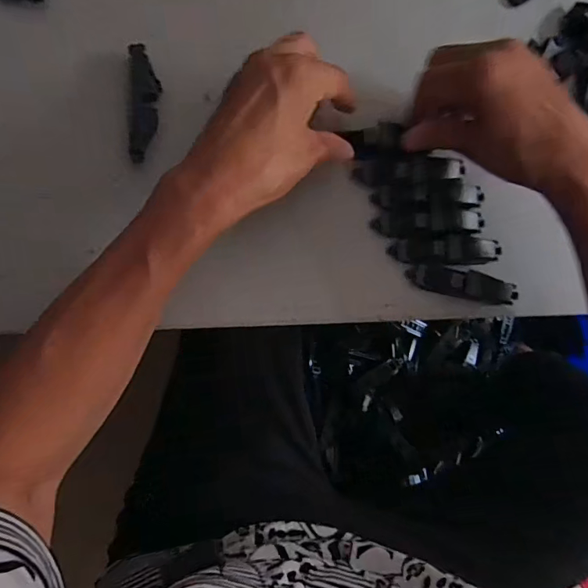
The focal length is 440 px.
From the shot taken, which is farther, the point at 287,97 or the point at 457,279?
the point at 457,279

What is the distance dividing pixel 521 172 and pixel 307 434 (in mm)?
309

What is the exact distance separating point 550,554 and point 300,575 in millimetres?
495

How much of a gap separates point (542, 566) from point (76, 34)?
0.772 metres

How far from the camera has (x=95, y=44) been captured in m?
0.341

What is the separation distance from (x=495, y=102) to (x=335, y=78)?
0.095m

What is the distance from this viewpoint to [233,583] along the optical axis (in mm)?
232

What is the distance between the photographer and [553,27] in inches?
13.84

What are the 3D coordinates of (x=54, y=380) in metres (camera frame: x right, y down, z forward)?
(-0.128, 0.047, 0.245)

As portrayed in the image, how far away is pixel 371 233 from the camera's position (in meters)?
0.338

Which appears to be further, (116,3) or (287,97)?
(116,3)

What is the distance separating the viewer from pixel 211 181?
246mm

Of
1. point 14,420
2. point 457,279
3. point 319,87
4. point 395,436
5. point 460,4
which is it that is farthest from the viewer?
point 395,436

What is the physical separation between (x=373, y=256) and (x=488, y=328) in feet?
1.288

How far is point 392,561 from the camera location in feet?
0.999

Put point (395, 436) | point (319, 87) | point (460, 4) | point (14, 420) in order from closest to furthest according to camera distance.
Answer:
point (14, 420) → point (319, 87) → point (460, 4) → point (395, 436)

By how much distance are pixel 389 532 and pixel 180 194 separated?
53.1cm

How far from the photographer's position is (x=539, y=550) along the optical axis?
57.8 cm

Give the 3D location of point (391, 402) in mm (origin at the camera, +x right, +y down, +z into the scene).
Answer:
(135, 150, 601)

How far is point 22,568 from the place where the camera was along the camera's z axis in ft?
0.668

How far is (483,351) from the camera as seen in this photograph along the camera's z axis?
652 millimetres

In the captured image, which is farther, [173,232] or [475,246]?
[475,246]

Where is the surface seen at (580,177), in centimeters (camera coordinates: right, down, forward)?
(16.4, -6.6, 24.8)
